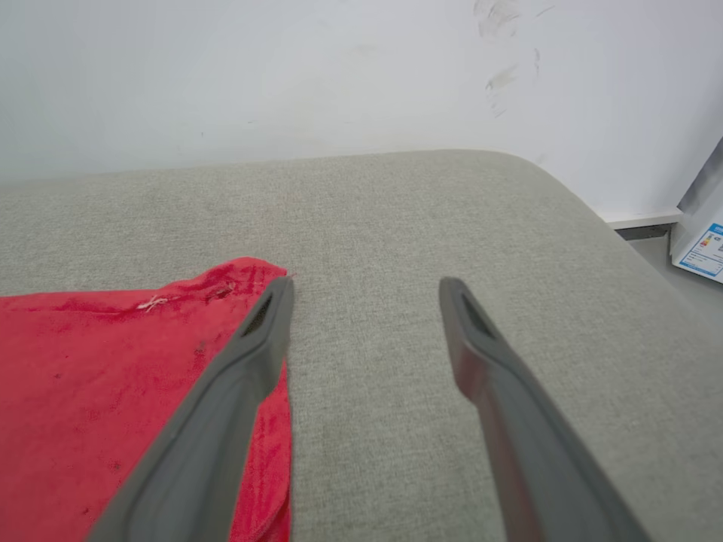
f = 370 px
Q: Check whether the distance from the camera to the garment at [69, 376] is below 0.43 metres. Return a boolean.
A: True
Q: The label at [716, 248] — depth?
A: About 0.71 metres
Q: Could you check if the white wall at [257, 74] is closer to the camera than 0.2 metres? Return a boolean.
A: False
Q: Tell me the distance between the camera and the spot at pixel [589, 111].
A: About 0.60 metres
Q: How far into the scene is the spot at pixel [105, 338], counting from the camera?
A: About 0.20 metres
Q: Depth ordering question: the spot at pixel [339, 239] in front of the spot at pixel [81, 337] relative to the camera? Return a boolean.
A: False
